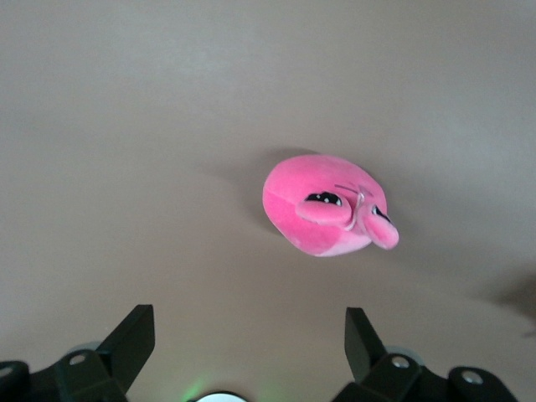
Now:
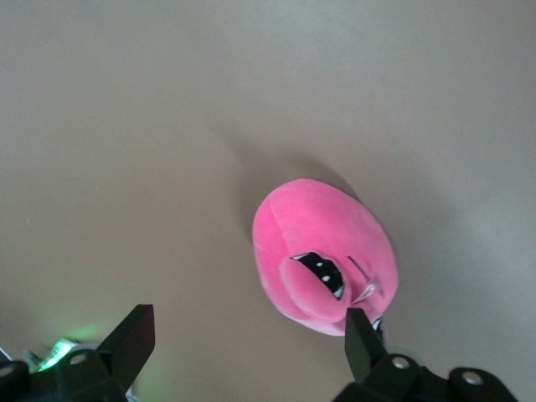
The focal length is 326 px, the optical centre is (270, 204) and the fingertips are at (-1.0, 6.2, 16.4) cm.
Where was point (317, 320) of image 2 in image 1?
[341, 236]
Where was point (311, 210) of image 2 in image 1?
[295, 175]
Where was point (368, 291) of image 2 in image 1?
[361, 198]
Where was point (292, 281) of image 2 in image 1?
[307, 212]
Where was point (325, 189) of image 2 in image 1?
[296, 159]
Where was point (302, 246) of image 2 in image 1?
[303, 197]
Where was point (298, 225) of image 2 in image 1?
[293, 188]
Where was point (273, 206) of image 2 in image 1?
[270, 189]
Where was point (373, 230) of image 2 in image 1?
[341, 164]
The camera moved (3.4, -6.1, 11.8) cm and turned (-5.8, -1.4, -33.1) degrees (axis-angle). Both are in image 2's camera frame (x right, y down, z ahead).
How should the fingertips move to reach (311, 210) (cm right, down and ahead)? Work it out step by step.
Same point in image 1: (295, 175)
Lens distortion: small
Corrected for the turn = (295, 175) rotated by (5.8, 1.4, 33.1) degrees = (324, 164)
Shift in y = 164 - 210 = -46 px
Pixels from centre = 164 - 204 = -40 px
Depth = (focal length * move down - pixels from centre * move ahead) / shift = (326 * (-6.1) - (-40) * 11.8) / (-46) = (-1988.6 - (-472)) / (-46) = -1516.6 / (-46) = 33.0 cm
Right of the camera = (x - centre x) * depth / focal length = (311 - 270) * 33.0 / 326 = 4.2 cm
Down from the camera = (y - centre y) * depth / focal length = (210 - 204) * 33.0 / 326 = 0.6 cm
Offset = (right, down, depth) - fingertips = (4.2, 0.6, 33.0) - (-1.0, 6.2, 16.4) = (5.2, -5.6, 16.6) cm
Is that point where the fingertips would close? no
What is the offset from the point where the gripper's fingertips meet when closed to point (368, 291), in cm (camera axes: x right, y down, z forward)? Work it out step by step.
Same point in image 1: (361, 198)
Lens distortion: small
Corrected for the turn = (361, 198) rotated by (5.8, 1.4, 33.1) degrees = (367, 220)
Shift in y = 220 - 291 = -71 px
Pixels from centre = 220 - 204 = 16 px
Depth = (focal length * move down - pixels from centre * move ahead) / shift = (326 * (-6.1) - 16 * 11.8) / (-71) = (-1988.6 - 188.8) / (-71) = -2177.4 / (-71) = 30.7 cm
Right of the camera = (x - centre x) * depth / focal length = (368 - 270) * 30.7 / 326 = 9.2 cm
Down from the camera = (y - centre y) * depth / focal length = (291 - 204) * 30.7 / 326 = 8.2 cm
Offset = (right, down, depth) - fingertips = (9.2, 8.2, 30.7) - (-1.0, 6.2, 16.4) = (10.2, 2.0, 14.3) cm
Is that point where the fingertips would close? no
